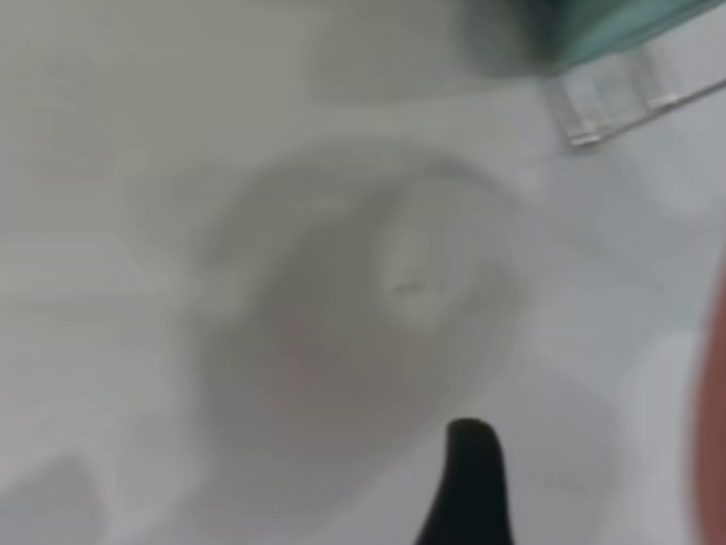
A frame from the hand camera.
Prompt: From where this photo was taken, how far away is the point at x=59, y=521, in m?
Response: 0.209 meters

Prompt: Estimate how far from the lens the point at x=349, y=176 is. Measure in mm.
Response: 296 millimeters

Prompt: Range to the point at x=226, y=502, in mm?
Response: 239 millimeters

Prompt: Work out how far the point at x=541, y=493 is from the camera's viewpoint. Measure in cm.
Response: 33.2 centimeters

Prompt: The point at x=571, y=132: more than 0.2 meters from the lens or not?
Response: yes

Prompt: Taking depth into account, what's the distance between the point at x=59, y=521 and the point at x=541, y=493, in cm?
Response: 19.5 centimeters

